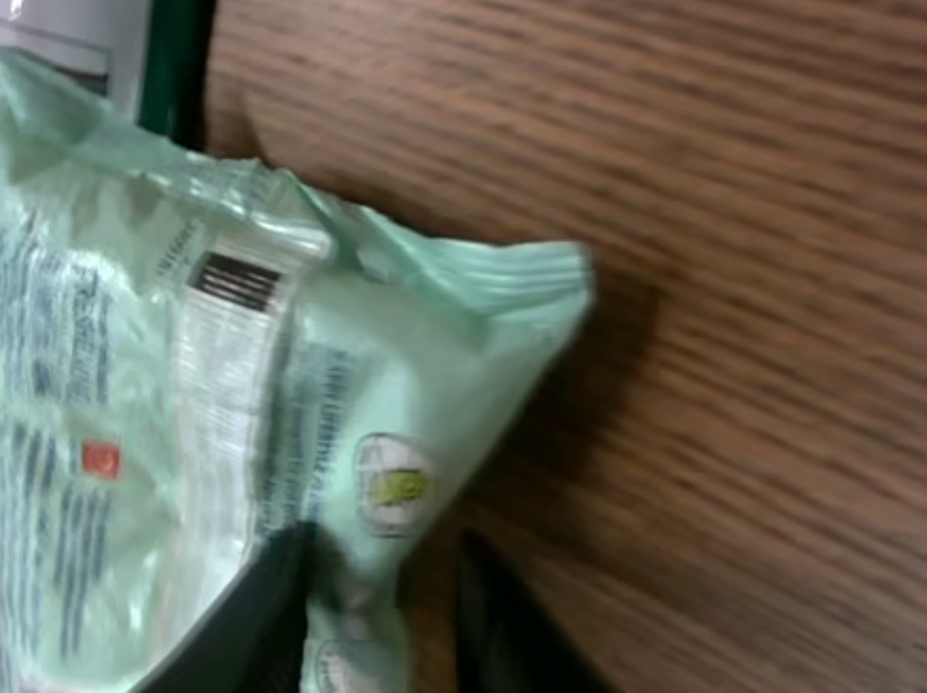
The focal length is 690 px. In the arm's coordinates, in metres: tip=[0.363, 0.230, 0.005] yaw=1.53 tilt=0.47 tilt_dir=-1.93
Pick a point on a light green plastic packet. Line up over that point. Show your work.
Light green plastic packet: at (268, 361)
Going straight down, the gripper lands at: (380, 561)
Offset right in the image ≈ -0.012 m
Offset up in the image ≈ 0.030 m
Image right, in the arm's axes = (cos(yaw), sin(yaw)) = (cos(1.53), sin(1.53)) = (0.041, 0.999)
Image up, in the arm's axes = (-sin(yaw), cos(yaw)) = (-0.999, 0.041)
Move = offset right × image right + offset up × image up = -0.012 × (0.041, 0.999) + 0.030 × (-0.999, 0.041) = (-0.030, -0.011) m
Goal = tip + move = (0.363, 0.230) + (-0.030, -0.011) = (0.333, 0.219) m
Distance to move = √((-0.030)² + (-0.011)²) = 0.032 m
Lined up before the move (within 0.02 m)? 0.032 ≥ 0.02, so no
